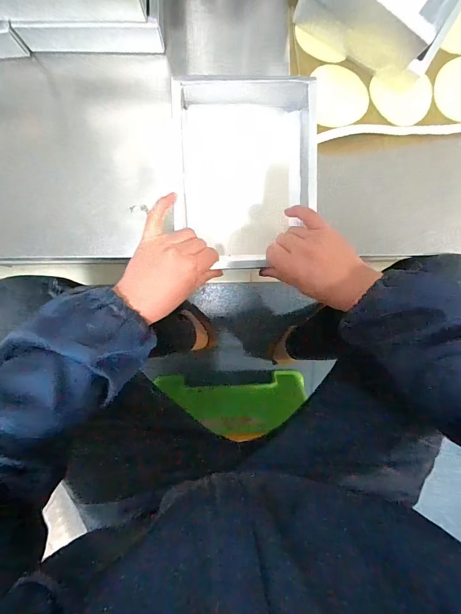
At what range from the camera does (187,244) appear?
0.341m

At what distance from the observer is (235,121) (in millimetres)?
420

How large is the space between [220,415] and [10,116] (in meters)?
0.673

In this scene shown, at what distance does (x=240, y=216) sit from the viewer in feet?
1.383

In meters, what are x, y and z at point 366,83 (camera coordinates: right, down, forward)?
(0.168, -0.278, 0.409)

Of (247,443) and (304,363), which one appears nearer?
(247,443)

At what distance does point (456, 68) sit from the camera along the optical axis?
0.413 metres

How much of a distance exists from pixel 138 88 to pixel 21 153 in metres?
0.219

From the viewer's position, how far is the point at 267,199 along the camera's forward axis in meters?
0.422

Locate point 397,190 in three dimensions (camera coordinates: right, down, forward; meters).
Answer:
(0.231, -0.162, 0.457)

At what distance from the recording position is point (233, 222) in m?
0.420

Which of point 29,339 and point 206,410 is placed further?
point 206,410

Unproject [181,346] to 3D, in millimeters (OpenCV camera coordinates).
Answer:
(-113, 91, 767)

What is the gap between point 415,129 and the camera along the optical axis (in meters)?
0.414

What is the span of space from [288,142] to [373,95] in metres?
0.120

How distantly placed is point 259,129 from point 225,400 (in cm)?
57.0

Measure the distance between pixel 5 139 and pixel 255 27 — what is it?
0.400 meters

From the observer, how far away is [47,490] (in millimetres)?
300

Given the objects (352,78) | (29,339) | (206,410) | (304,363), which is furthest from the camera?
(304,363)

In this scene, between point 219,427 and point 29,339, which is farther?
point 219,427

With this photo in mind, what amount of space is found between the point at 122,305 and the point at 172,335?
0.441 meters

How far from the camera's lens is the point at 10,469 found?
0.264 m

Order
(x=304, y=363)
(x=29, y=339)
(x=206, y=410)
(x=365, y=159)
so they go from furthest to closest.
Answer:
(x=304, y=363) → (x=206, y=410) → (x=365, y=159) → (x=29, y=339)
